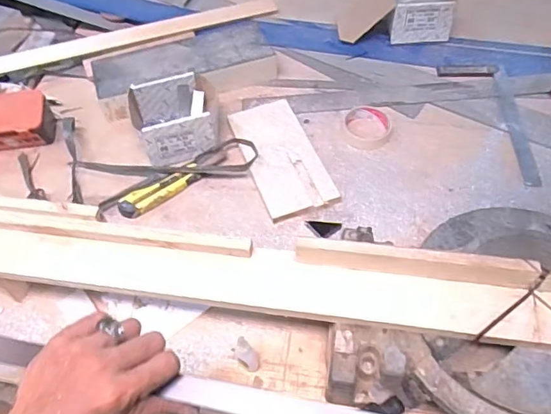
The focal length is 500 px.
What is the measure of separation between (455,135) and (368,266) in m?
0.39

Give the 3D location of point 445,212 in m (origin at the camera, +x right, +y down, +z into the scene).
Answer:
(0.268, 0.009, 0.781)

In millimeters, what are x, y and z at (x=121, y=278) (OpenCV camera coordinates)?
(-218, 101, 701)

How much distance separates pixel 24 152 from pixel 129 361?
0.65 metres

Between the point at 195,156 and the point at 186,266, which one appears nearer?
the point at 186,266

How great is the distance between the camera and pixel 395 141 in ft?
2.86

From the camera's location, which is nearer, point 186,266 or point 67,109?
point 186,266

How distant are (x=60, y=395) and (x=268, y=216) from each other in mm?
457

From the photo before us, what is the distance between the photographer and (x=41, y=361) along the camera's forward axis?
392 millimetres

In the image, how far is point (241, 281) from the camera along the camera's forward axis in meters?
0.68

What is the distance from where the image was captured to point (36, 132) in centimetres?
85.6

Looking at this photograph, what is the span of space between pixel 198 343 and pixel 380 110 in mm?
512

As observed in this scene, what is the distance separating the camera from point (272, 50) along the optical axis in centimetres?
95.2

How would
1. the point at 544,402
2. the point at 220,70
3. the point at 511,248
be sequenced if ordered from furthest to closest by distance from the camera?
the point at 220,70
the point at 511,248
the point at 544,402

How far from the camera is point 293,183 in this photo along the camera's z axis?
0.81 m

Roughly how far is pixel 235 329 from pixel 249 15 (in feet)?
2.34

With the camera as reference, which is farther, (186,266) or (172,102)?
(172,102)

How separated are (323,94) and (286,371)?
52.9cm

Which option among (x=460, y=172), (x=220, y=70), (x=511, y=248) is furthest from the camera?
(x=220, y=70)

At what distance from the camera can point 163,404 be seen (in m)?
0.40

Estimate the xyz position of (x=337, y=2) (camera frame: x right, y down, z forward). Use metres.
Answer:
(0.140, -0.461, 1.120)

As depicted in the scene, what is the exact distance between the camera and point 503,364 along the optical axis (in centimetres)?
56.7

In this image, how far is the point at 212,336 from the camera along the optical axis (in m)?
0.68
